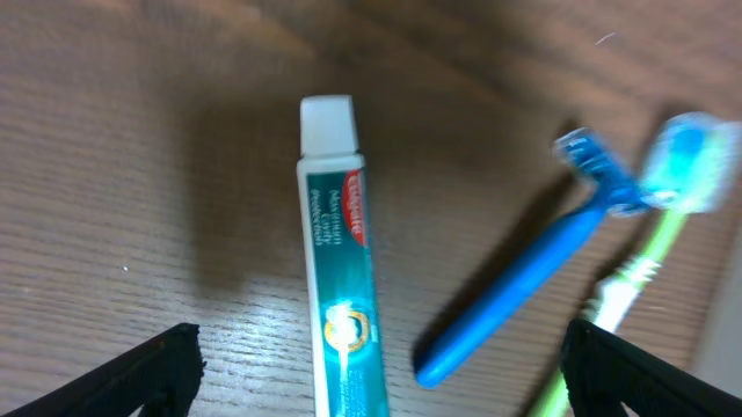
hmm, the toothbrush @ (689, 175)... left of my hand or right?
right

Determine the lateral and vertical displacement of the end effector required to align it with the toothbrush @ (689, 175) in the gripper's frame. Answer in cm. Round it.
right 12; up 2

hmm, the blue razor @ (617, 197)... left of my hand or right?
right

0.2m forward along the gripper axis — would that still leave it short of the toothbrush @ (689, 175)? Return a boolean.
False

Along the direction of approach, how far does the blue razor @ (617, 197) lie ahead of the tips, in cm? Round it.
6

